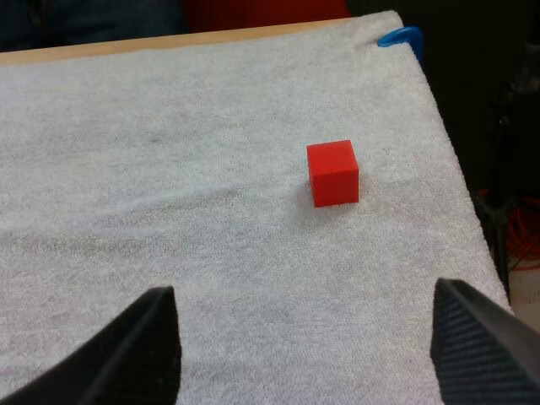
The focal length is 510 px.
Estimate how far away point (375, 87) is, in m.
0.571
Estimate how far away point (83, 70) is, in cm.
65.6
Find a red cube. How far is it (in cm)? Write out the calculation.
Pixel: (332, 164)
Edges: (330, 143), (338, 203)
Span in pixels = √((338 − 330)² + (203 − 143)²) = 61 px
True span ≈ 5.3 cm
Distance = focal length × true span / span in pixels = 510 × 5.3 / 61 = 44.3 cm
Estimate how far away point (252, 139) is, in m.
0.527
